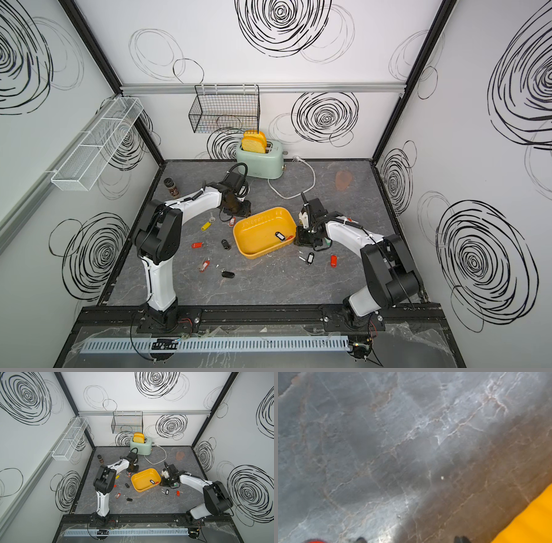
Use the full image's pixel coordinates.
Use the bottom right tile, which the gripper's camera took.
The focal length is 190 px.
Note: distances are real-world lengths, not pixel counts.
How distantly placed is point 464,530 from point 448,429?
0.067 meters

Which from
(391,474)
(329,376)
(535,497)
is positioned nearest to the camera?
(329,376)

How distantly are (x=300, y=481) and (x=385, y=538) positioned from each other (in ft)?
0.201

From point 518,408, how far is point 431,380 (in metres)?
0.062

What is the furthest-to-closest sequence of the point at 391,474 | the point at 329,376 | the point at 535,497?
the point at 535,497 > the point at 391,474 > the point at 329,376

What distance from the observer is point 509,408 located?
0.413ft

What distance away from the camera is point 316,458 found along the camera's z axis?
0.110m

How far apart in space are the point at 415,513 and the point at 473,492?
0.041 meters

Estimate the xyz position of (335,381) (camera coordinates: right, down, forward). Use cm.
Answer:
(-4.4, -3.9, 10.2)

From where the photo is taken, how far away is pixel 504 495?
5.51 inches

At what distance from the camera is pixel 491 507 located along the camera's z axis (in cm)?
14.0

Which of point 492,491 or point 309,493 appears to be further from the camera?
point 492,491

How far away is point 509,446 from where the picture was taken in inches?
5.20

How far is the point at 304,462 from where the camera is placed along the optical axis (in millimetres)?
109

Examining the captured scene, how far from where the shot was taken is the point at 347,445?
111 mm

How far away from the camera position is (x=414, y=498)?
12.7 cm

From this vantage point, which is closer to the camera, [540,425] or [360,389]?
[360,389]

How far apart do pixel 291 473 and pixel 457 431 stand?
0.100 metres

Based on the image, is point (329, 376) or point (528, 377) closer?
point (329, 376)

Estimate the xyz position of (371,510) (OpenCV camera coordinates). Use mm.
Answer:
(-27, 30, 123)

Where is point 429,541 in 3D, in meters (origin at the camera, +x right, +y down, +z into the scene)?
(0.009, 0.052, 0.136)

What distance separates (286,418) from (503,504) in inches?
5.74

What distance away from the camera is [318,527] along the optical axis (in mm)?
119
